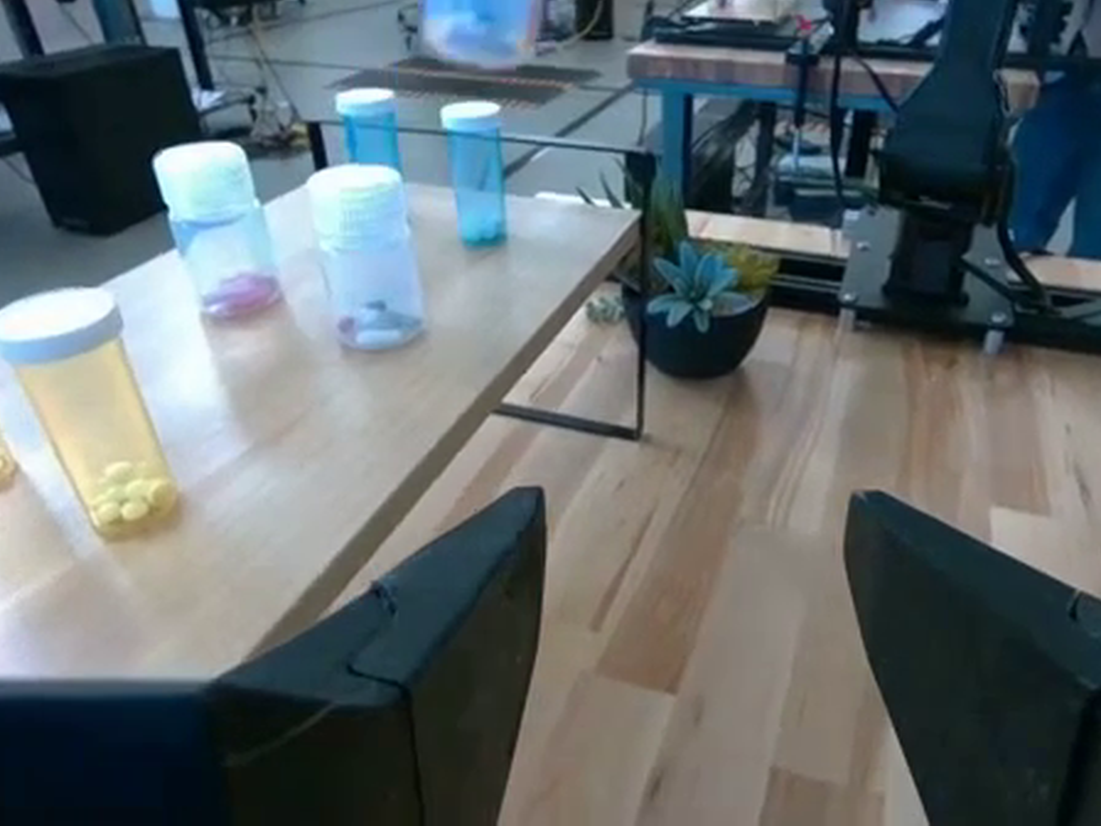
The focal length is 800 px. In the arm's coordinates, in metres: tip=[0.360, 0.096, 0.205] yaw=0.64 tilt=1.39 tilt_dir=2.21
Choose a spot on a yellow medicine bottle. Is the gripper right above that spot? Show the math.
Yellow medicine bottle: at (57, 325)
Where the gripper would land: below the picture
Error right in the picture ~ -0.148 m
Error up in the picture ~ 0.083 m
Picture right, in the arm's axes = (cos(yaw), sin(yaw)) = (cos(0.64), sin(0.64)) = (0.802, 0.597)
Picture up, in the arm's axes = (-sin(yaw), cos(yaw)) = (-0.597, 0.802)
Move = error right * picture right + error up * picture up = -0.148 * (0.802, 0.597) + 0.083 * (-0.597, 0.802) = (-0.168, -0.022) m
Goal = tip + move = (0.360, 0.096) + (-0.168, -0.022) = (0.192, 0.074) m
Distance to move = sqrt((-0.168)**2 + (-0.022)**2) = 0.169 m
Lined up (within 0.02 m)? 0.169 >= 0.02, so no
